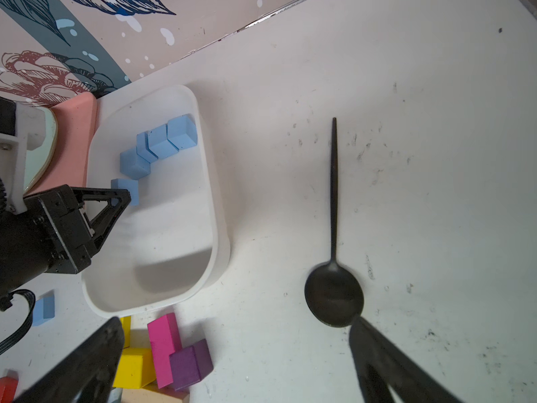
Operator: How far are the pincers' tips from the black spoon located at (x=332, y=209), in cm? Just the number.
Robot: 17.8
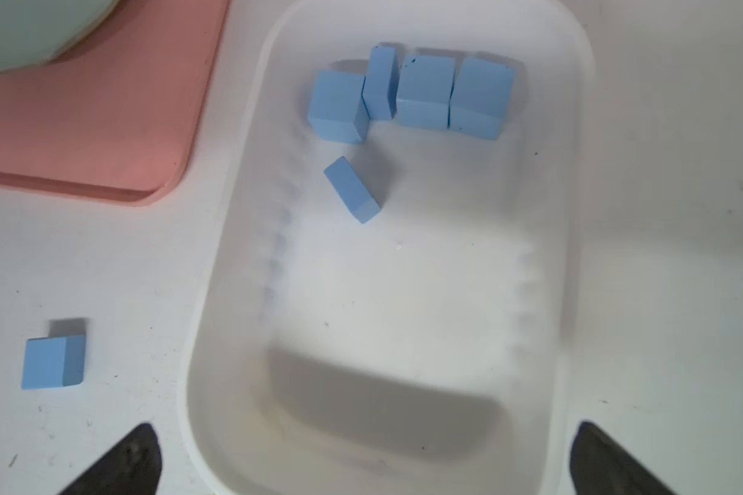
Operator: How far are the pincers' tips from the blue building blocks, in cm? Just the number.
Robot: 17.9
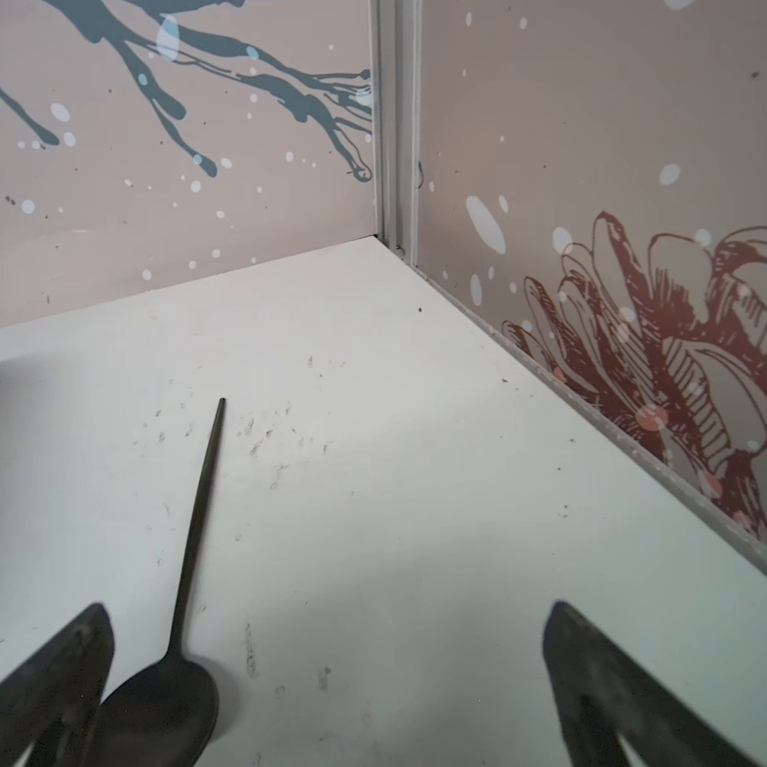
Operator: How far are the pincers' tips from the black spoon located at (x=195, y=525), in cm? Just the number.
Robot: 14.9
